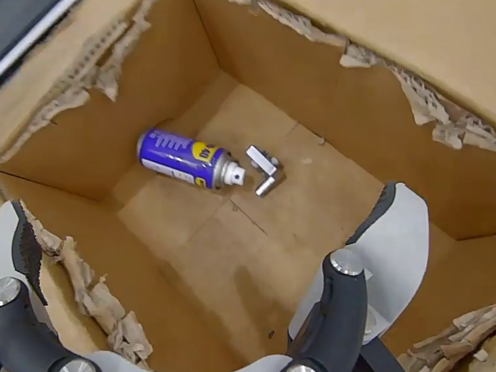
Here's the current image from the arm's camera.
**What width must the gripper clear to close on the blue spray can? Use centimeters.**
Approx. 4.1 centimetres

